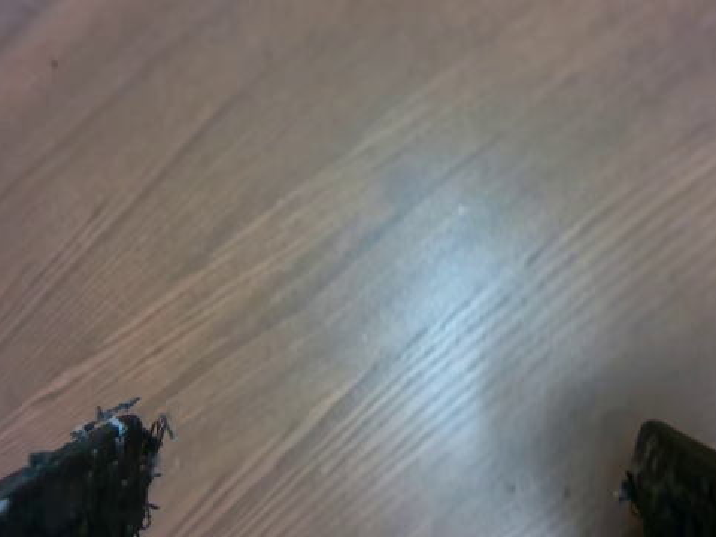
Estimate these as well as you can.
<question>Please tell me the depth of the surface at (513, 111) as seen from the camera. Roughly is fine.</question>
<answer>37 cm</answer>
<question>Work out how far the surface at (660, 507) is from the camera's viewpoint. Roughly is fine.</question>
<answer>8 cm</answer>
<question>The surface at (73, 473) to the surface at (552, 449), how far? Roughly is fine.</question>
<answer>33 cm</answer>
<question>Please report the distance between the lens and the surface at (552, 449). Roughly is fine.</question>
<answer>33 cm</answer>
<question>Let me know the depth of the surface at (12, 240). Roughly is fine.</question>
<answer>52 cm</answer>
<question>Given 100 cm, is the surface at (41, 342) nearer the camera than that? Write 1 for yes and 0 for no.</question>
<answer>1</answer>
